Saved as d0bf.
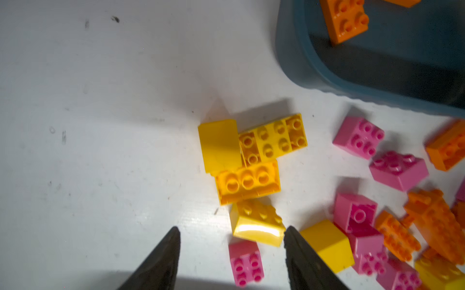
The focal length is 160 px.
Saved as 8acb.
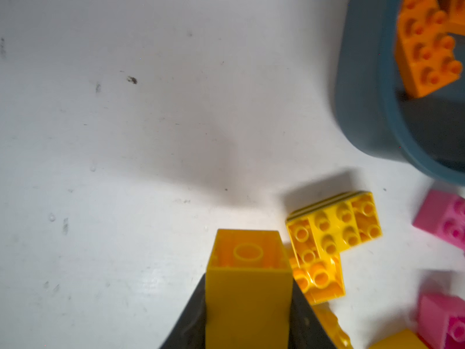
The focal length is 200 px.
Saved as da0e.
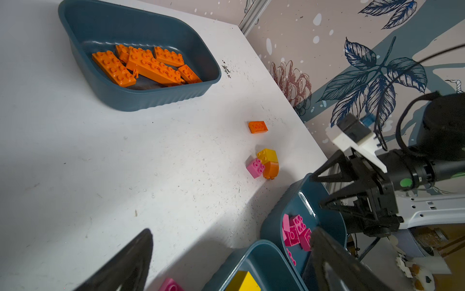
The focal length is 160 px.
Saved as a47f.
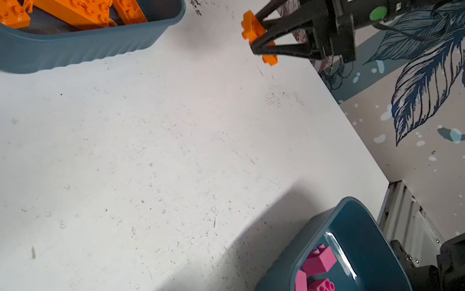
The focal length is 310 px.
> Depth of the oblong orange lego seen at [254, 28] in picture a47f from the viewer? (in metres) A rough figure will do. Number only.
0.37
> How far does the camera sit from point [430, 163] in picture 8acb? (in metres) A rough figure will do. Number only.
0.08
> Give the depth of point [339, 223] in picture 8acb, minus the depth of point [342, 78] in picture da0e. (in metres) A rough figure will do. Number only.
-0.49
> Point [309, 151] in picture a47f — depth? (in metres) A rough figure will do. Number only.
0.56
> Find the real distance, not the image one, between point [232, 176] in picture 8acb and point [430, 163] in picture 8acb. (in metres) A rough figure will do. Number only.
0.11
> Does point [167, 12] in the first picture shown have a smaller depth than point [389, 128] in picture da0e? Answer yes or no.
yes
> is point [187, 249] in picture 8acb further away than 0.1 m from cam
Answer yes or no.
yes
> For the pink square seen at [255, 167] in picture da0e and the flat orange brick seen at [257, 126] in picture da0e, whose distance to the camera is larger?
flat orange brick
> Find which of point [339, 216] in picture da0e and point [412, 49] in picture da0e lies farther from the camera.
point [412, 49] in picture da0e
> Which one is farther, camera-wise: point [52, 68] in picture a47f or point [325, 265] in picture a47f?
point [325, 265] in picture a47f
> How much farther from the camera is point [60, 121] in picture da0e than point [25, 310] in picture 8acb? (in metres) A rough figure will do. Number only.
0.06
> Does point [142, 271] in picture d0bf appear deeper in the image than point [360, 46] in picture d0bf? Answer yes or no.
no
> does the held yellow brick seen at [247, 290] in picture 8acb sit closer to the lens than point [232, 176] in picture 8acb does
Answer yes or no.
yes
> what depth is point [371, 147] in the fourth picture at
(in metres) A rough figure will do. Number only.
0.81
